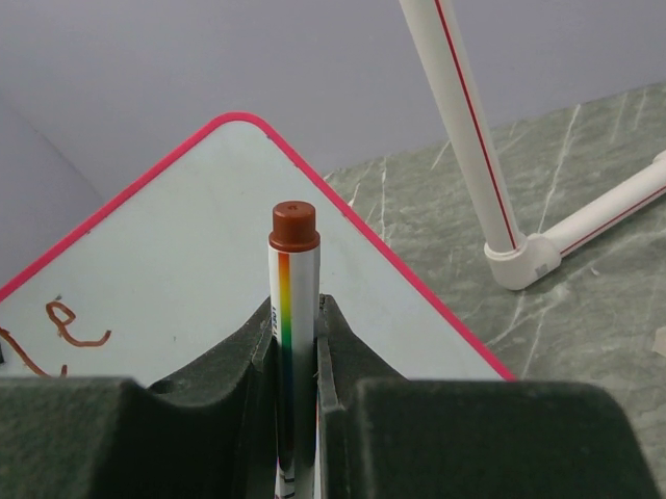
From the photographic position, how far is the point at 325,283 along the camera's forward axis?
285mm

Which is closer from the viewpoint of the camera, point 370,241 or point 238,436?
point 238,436

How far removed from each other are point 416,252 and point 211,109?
386 mm

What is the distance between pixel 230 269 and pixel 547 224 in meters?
0.303

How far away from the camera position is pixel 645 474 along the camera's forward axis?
31mm

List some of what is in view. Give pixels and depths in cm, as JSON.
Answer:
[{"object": "brown-ended marker", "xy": [293, 265], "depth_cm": 9.3}]

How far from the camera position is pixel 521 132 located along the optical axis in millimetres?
538

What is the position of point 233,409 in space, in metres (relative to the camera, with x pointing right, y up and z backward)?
(-0.014, -0.022, -0.063)

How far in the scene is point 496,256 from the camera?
358 mm

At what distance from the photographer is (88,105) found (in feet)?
2.333

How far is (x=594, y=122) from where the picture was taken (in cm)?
49.3

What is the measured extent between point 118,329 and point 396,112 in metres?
0.456

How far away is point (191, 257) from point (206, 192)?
0.041m

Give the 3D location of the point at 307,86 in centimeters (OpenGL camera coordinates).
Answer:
(-3.4, 21.6, -59.6)

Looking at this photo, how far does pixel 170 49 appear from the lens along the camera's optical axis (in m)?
0.605

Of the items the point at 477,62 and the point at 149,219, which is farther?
the point at 477,62

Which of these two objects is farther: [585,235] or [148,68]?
[148,68]

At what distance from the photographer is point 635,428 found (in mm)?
277
